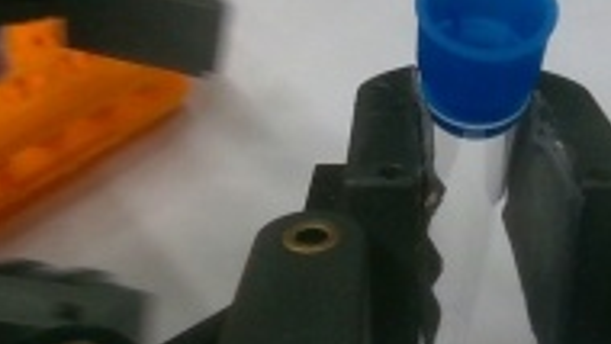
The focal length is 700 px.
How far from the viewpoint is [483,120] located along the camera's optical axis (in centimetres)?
7.9

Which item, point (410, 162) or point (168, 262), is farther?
point (168, 262)

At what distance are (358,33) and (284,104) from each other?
0.058 m

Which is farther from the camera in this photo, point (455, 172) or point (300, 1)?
point (300, 1)

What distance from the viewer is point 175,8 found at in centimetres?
17.1

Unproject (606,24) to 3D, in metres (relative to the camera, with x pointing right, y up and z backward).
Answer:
(0.150, 0.073, -0.328)

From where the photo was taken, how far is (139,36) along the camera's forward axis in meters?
0.178

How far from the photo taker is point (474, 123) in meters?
0.079

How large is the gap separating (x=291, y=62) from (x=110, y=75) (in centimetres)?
9.1

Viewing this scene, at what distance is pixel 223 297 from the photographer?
273mm

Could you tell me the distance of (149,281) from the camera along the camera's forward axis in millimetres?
284

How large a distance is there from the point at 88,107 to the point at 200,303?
0.304ft

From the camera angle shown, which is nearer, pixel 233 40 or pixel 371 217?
pixel 371 217

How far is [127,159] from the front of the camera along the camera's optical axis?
32.6 centimetres

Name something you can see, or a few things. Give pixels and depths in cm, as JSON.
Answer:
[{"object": "orange tube rack", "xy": [36, 107], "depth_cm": 28.5}]

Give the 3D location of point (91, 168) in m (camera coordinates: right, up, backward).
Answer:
(-0.093, 0.003, -0.326)

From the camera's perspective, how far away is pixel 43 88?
0.950 ft

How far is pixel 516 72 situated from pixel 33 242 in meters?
0.271
